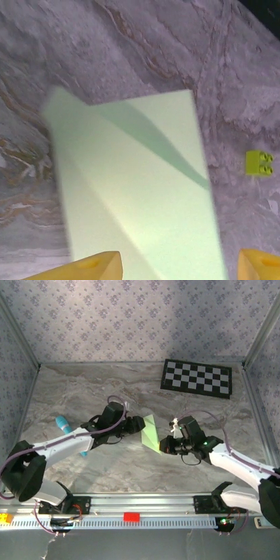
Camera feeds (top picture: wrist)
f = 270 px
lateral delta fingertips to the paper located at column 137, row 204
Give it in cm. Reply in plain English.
2.3 cm to the left, more or less.
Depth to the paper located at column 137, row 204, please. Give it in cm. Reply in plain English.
Somewhere near 15.4 cm.
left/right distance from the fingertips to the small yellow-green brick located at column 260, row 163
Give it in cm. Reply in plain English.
It comes to 10.6 cm to the right.
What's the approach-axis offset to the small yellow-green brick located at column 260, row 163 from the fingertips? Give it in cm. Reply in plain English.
The small yellow-green brick located at column 260, row 163: 24.0 cm.
